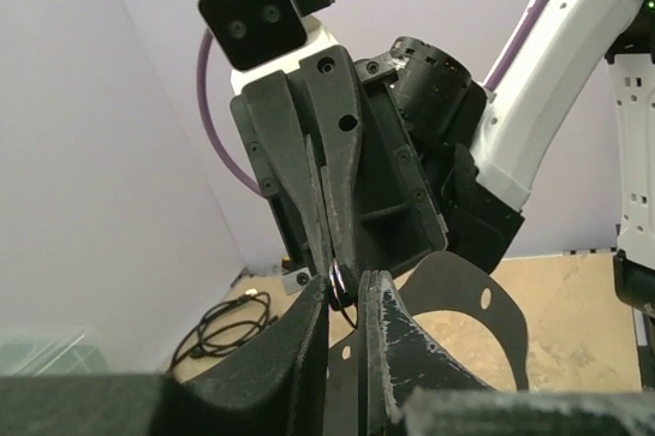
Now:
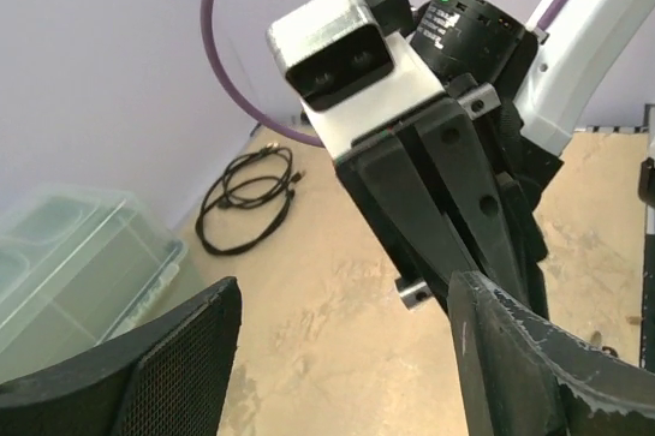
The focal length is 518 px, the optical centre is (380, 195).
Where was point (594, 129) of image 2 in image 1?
[571, 252]
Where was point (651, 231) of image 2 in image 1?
[643, 341]
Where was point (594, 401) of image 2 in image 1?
on the gripper
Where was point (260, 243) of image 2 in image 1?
hidden
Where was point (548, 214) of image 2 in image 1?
[534, 335]
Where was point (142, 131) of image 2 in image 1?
[117, 278]
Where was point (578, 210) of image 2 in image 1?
[564, 329]
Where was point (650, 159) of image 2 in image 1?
[621, 251]
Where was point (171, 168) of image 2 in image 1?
[144, 318]
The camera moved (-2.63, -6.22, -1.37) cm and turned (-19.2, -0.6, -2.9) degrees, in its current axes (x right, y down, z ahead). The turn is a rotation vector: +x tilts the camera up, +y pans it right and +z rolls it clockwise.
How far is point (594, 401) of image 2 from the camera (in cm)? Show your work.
Same point in image 1: it moves with the camera, so can't triangulate
Estimated depth ≈ 6.2 cm
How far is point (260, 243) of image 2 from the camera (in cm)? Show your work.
Same point in image 1: hidden, so can't triangulate
Estimated depth ≈ 79.6 cm
